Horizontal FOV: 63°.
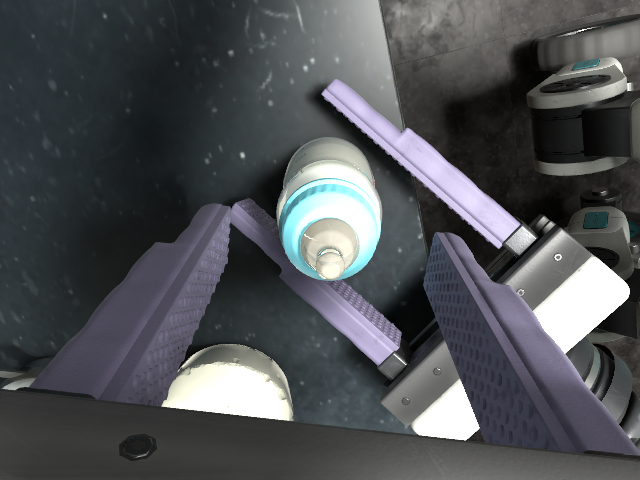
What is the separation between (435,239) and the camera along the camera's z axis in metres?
0.201

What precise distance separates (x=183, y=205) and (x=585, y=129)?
1.794 ft

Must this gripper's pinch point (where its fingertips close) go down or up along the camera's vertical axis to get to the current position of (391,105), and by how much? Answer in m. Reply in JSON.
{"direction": "up", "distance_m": 0.080}

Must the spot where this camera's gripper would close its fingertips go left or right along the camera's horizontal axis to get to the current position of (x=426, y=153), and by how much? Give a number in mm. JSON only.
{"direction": "right", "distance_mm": 49}

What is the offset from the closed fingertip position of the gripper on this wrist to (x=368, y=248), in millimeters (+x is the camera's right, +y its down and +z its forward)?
(16, 1, 6)

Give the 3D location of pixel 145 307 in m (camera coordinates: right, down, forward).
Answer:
(-0.041, 0.016, 0.122)

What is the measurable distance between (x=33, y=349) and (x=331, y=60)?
276 millimetres

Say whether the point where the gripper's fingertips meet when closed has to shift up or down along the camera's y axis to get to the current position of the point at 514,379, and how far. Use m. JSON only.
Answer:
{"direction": "down", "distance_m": 0.029}

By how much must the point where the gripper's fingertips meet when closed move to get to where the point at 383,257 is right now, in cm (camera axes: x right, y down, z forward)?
(3.7, 0.8, 12.3)

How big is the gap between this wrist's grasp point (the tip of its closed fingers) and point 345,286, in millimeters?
97

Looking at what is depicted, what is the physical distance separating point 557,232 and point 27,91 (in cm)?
29.5

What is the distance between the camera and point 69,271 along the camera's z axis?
1.107ft

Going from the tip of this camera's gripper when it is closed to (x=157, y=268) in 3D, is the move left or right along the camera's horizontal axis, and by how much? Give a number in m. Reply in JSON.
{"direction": "left", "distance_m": 0.048}

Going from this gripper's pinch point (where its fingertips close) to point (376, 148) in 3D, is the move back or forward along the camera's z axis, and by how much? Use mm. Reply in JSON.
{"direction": "forward", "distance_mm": 99}

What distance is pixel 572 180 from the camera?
3.765 feet

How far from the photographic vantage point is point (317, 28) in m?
0.284

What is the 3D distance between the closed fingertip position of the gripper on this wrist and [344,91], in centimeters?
9.5

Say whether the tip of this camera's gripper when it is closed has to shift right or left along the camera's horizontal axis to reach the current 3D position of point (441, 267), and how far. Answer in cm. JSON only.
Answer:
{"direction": "right", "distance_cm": 4.0}

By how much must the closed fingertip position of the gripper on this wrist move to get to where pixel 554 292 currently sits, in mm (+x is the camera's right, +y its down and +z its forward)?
(109, 23, 44)

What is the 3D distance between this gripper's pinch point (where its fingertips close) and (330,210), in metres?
0.014
